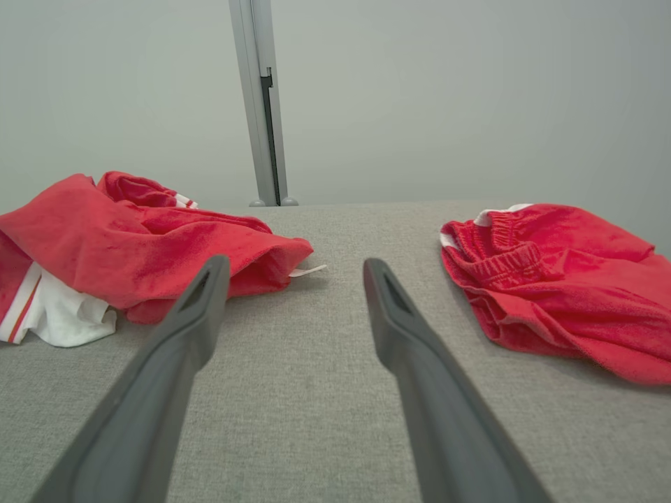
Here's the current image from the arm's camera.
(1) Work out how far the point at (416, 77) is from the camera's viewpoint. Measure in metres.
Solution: roughly 0.616 metres
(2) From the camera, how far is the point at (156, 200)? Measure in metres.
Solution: roughly 0.247 metres
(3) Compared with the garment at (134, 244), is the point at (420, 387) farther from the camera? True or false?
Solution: false
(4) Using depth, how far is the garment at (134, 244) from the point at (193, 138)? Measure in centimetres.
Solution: roughly 54.4 centimetres
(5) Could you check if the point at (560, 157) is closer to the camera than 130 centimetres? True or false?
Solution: true
